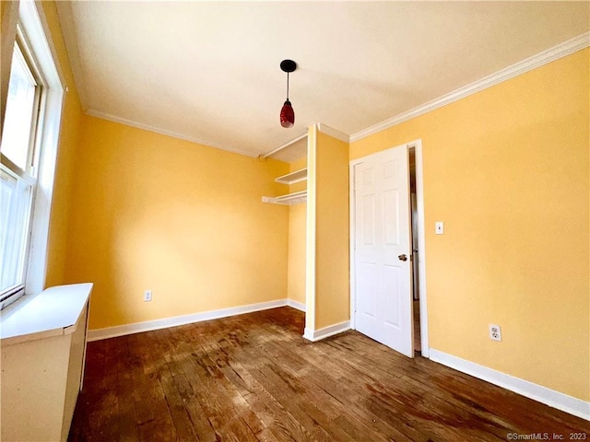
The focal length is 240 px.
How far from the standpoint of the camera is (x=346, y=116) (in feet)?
8.45

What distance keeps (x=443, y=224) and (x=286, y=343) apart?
1.93 metres

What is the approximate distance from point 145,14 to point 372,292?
117 inches

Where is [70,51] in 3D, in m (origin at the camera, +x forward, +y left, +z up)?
(1.70, 1.62, 1.22)

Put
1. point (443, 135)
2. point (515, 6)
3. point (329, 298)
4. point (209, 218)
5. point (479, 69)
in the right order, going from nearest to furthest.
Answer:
point (515, 6) < point (479, 69) < point (443, 135) < point (329, 298) < point (209, 218)

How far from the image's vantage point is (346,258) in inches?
115

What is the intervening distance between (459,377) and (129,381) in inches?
100

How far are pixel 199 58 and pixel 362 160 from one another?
6.42 feet

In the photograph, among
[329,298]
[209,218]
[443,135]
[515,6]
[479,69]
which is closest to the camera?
[515,6]

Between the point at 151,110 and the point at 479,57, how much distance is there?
2979 millimetres

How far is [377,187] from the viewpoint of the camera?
2.66 metres

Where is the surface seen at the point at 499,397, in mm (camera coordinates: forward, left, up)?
(1634, -1417, -1225)

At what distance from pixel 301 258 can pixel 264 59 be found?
8.82 feet

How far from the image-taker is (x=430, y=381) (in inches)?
71.1

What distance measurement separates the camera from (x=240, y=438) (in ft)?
4.17

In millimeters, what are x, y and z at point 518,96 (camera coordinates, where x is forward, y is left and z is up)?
(1812, -1721, 962)

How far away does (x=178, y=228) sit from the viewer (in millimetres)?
2977

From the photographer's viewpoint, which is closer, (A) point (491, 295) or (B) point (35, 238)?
(B) point (35, 238)

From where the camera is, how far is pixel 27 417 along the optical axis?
0.93 m

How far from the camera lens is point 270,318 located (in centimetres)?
323

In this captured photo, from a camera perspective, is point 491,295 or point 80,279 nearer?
point 491,295

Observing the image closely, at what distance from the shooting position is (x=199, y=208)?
10.3ft

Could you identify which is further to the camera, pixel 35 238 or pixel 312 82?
pixel 312 82
